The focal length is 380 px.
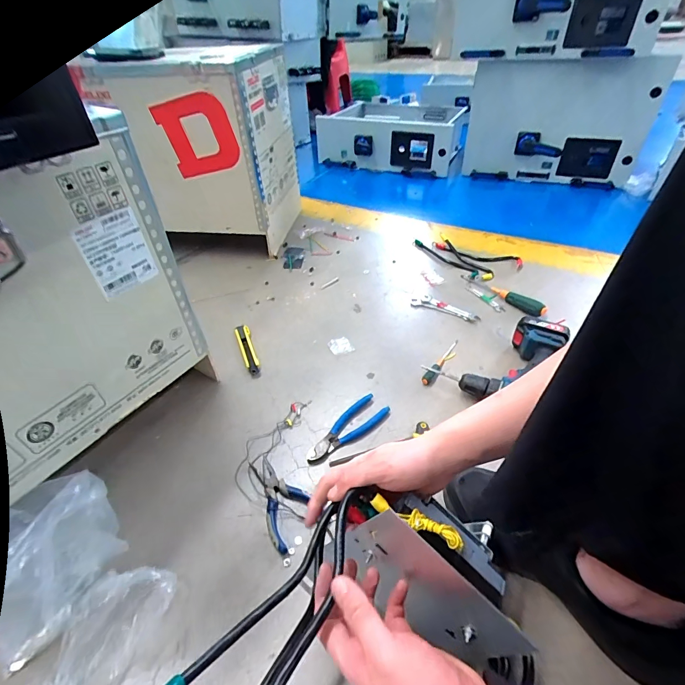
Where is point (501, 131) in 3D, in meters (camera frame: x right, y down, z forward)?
(0.567, -0.754, 1.343)

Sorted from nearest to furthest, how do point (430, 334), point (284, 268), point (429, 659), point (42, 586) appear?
1. point (429, 659)
2. point (42, 586)
3. point (430, 334)
4. point (284, 268)

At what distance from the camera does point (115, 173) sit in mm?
458

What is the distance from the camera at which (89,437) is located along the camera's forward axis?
54.6 centimetres

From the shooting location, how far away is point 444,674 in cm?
26.1

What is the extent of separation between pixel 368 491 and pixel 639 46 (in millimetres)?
1450

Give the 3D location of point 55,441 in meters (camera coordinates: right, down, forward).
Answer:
(-0.390, 0.135, 0.509)

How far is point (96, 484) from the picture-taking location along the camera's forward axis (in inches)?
18.94

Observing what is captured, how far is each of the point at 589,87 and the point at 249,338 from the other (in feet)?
4.253

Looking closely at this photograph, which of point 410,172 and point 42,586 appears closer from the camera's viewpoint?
point 42,586

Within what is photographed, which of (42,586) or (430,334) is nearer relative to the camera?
(42,586)

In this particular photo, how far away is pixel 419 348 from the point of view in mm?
791

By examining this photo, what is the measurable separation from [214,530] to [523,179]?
152.6cm

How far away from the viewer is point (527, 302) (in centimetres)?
86.0

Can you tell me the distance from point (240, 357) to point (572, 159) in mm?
1345

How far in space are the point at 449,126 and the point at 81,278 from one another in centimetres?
143.3

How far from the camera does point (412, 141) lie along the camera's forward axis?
1470mm

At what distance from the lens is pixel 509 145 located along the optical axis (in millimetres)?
1340

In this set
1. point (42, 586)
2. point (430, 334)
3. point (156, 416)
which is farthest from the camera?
point (430, 334)

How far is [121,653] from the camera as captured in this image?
431mm

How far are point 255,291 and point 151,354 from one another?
0.416 m

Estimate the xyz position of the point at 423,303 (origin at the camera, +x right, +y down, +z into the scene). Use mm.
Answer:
(191, -93, 890)

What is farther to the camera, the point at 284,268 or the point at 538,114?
the point at 538,114
